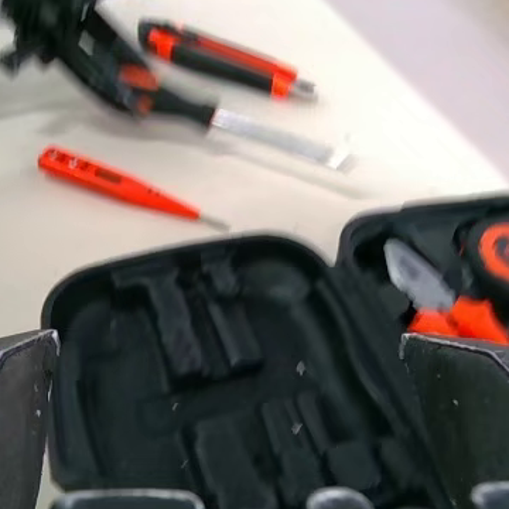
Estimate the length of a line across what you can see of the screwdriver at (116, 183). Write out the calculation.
Actual span ≈ 12.4 cm
Endpoints: (40, 155), (228, 226)
Span in pixels = sqrt((228 - 40)^2 + (226 - 155)^2) = 201 px
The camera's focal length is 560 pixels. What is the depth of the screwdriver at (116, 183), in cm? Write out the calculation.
Depth = focal length * actual span / span in pixels = 560 * 12.4 / 201 = 34.5 cm
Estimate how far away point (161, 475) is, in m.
0.23
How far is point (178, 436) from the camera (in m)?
0.24
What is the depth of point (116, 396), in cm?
25.1
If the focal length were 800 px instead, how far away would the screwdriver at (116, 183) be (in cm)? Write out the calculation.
Depth = focal length * actual span / span in pixels = 800 * 12.4 / 201 = 49.4 cm
